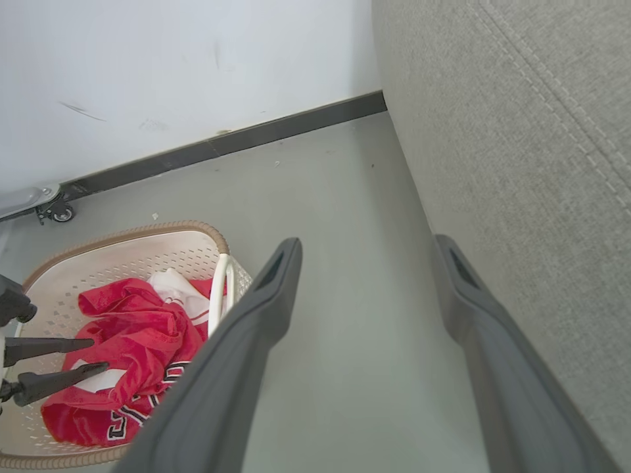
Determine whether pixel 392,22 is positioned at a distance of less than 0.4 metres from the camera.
yes

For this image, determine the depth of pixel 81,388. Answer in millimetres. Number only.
357

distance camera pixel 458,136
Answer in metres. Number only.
0.191

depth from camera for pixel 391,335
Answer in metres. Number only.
0.414

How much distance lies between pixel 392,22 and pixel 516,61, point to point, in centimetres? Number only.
18.5

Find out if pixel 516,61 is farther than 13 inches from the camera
no

